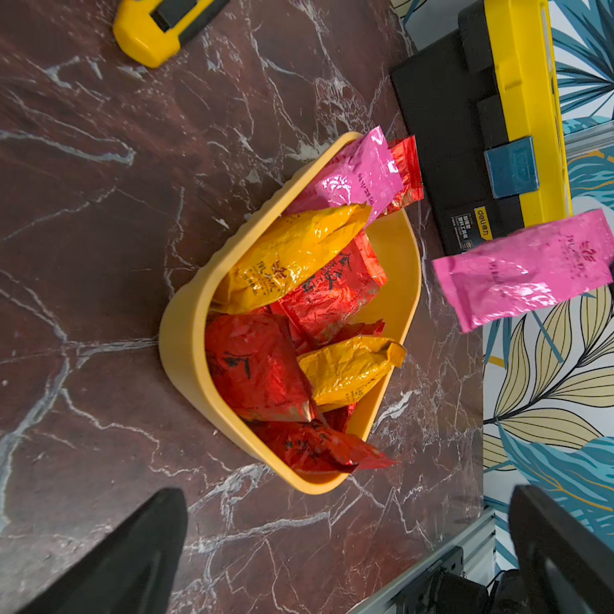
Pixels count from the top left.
distance from camera to the shallow yellow plastic storage box located at 390,231: 350mm
